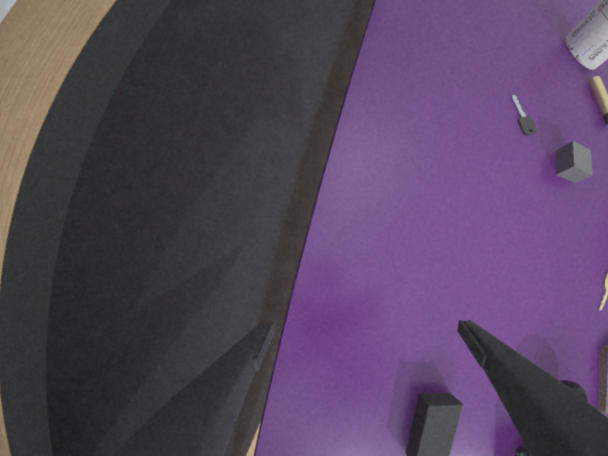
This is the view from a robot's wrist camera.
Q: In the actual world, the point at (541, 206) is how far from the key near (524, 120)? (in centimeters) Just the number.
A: 9.5
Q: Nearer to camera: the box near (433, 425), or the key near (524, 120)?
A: box
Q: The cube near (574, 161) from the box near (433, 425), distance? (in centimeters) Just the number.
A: 28.2
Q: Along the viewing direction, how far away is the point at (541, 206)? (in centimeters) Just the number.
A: 24.0
